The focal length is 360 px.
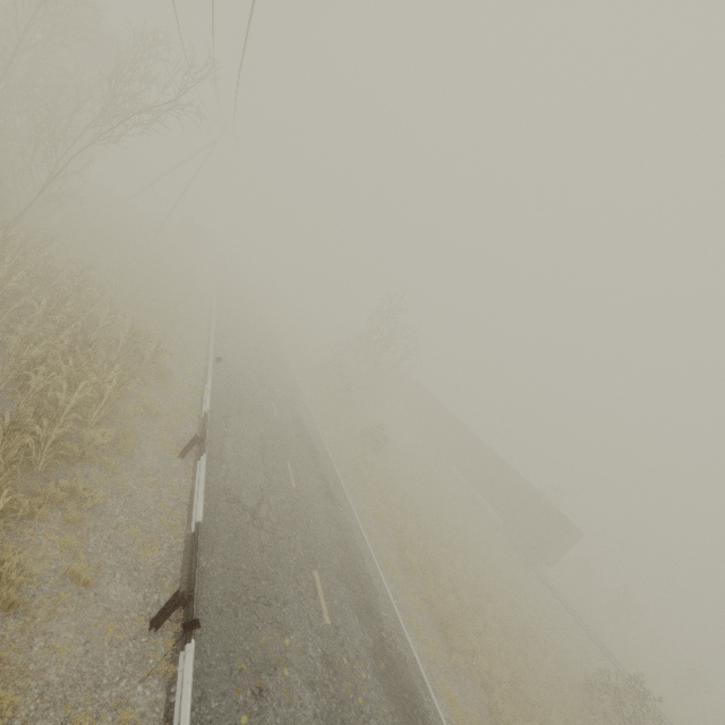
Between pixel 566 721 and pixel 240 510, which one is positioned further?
pixel 566 721

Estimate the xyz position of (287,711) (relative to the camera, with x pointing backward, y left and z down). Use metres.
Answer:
(-6.64, 1.38, 6.41)

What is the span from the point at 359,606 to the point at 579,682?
1539cm

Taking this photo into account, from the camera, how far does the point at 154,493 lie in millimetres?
8984

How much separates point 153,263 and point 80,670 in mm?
24703

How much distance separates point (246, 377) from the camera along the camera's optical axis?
19.5 meters

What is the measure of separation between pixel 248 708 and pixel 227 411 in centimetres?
1008

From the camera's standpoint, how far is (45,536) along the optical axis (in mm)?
6402

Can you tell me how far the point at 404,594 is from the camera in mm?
13469

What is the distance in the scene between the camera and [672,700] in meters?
27.9

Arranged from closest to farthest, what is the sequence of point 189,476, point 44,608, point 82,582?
point 44,608 < point 82,582 < point 189,476

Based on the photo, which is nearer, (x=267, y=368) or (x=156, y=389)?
(x=156, y=389)

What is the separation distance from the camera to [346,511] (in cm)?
1509

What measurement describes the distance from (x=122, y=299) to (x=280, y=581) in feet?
46.2

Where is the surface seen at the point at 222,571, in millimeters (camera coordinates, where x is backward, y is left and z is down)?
(-8250, 3184, 4757)

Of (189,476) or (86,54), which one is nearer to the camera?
(189,476)

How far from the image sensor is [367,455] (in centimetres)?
2352

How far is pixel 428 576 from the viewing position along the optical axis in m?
15.8

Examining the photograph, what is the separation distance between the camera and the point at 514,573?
25.7m

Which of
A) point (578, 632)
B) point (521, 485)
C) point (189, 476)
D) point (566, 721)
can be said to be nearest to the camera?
point (189, 476)

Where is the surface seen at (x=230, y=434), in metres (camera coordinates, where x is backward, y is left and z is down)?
(-13.51, 4.92, 2.68)
